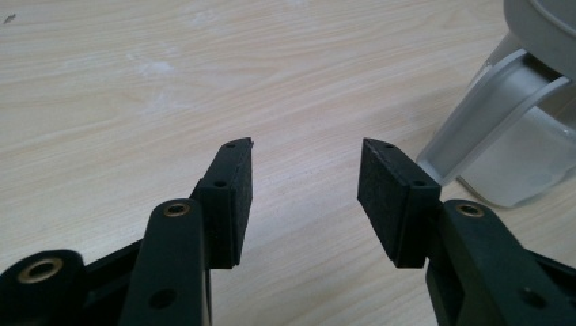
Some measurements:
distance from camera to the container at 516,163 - 156 millimetres
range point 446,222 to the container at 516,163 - 121 millimetres
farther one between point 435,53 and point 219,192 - Point 435,53
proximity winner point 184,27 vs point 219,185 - Point 219,185
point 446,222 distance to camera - 71 millimetres
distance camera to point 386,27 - 303 millimetres
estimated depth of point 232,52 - 252 millimetres
